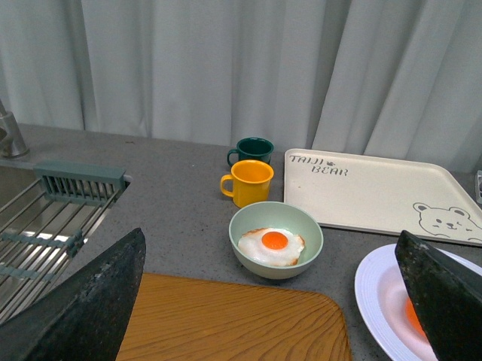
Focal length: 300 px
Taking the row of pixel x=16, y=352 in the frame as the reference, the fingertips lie above it.
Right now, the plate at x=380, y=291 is 14.2in from the gripper tips.
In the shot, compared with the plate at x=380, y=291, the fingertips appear higher.
